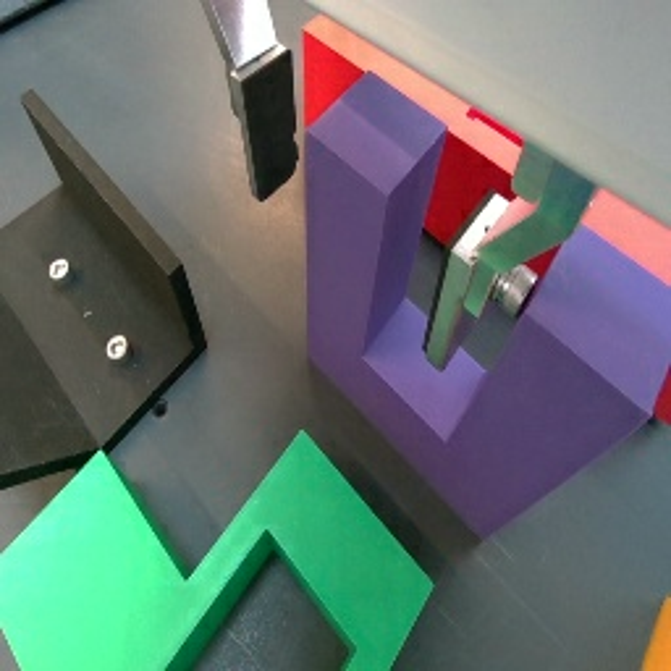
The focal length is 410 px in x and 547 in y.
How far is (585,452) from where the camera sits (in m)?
0.102

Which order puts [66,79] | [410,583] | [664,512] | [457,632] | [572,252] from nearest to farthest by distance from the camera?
[572,252] → [410,583] → [457,632] → [664,512] → [66,79]

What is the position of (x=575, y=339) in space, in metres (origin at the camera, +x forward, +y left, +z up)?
(0.091, -0.056, -0.001)

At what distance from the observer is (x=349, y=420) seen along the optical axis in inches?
7.39

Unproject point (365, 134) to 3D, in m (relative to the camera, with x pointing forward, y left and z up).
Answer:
(0.116, -0.011, 0.043)

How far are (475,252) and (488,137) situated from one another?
98 millimetres

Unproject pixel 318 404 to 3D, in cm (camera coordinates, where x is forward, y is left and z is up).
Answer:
(19.0, 0.4, -2.4)

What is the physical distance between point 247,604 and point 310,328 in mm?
87

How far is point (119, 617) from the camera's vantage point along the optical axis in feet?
0.417

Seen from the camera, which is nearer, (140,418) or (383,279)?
(383,279)

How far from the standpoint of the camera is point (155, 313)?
0.655 feet

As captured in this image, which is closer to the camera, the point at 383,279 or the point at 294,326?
the point at 383,279

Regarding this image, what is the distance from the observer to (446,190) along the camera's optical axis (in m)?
0.206

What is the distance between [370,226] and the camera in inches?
4.65

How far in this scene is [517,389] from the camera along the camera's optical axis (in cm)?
10.9

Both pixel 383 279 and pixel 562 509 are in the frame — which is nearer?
pixel 383 279

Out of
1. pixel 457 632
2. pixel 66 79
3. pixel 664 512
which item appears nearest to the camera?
pixel 457 632

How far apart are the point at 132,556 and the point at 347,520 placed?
0.072 meters

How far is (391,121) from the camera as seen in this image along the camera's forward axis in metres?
0.119

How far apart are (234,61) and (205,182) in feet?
0.411

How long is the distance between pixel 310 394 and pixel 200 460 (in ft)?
0.175

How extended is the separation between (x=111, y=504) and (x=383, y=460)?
108mm

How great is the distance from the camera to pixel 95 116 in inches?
10.45
